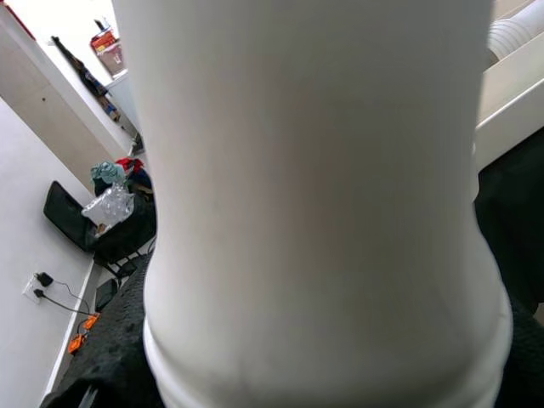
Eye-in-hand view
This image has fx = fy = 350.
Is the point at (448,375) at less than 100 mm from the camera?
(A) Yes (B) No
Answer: (A) Yes
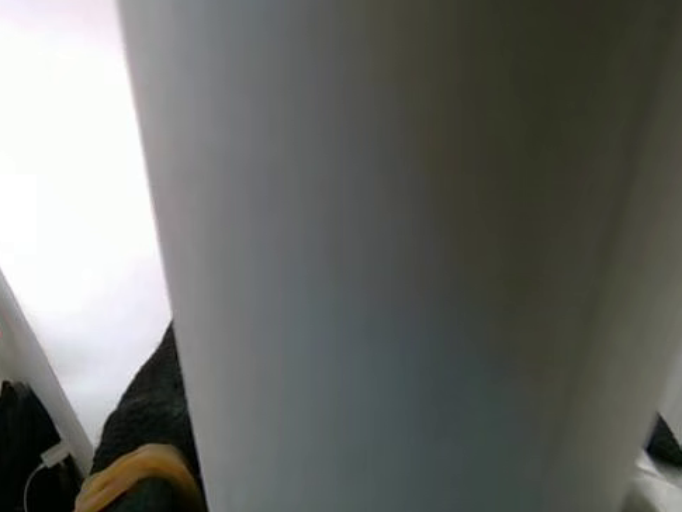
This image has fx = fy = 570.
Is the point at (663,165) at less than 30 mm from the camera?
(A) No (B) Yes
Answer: (A) No
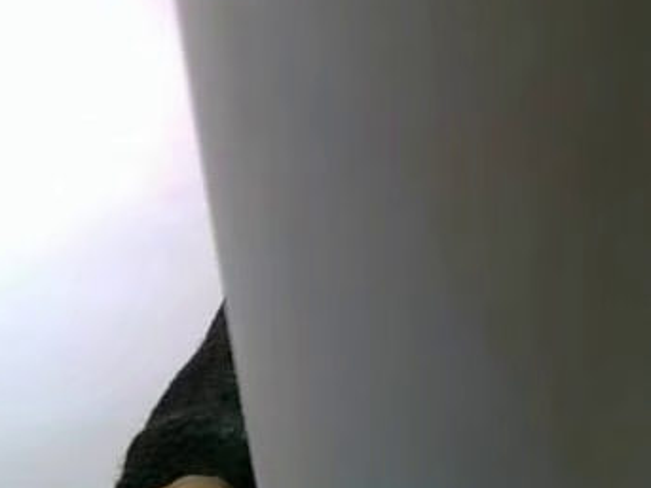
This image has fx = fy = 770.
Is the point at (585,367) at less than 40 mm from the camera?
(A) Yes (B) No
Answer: (B) No
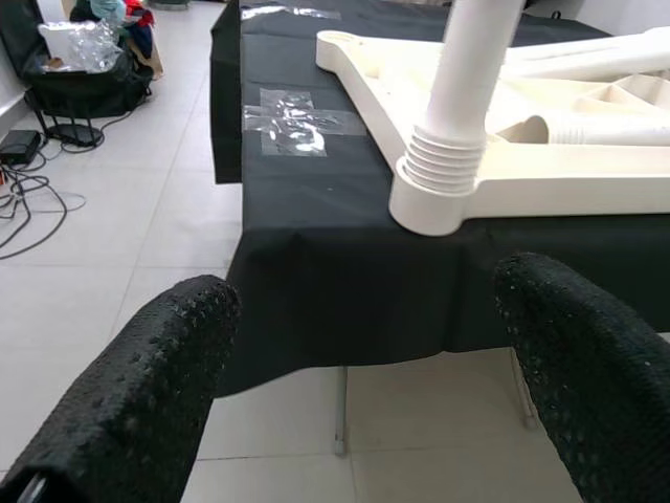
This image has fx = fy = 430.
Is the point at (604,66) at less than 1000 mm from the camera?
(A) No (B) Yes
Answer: (B) Yes
